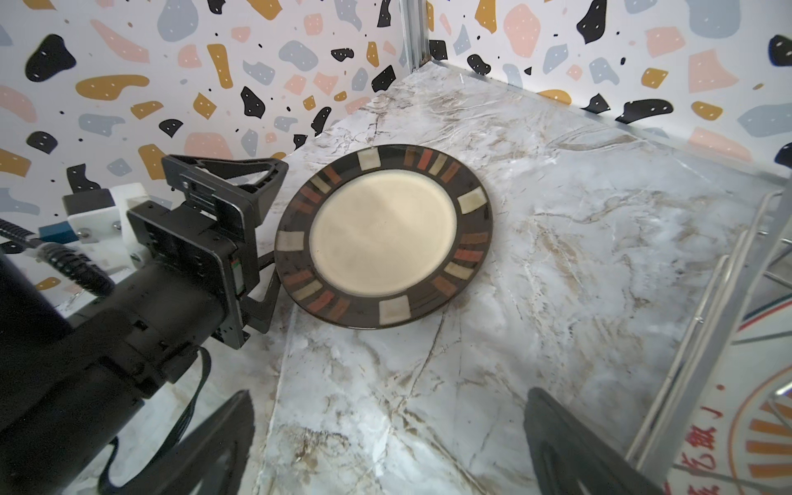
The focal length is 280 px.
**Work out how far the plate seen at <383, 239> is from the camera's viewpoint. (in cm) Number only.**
28.3

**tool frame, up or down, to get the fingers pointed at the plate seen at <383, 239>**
down

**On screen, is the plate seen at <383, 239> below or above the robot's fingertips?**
above

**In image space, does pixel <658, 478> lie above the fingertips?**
no

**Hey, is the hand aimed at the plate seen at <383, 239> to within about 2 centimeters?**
no

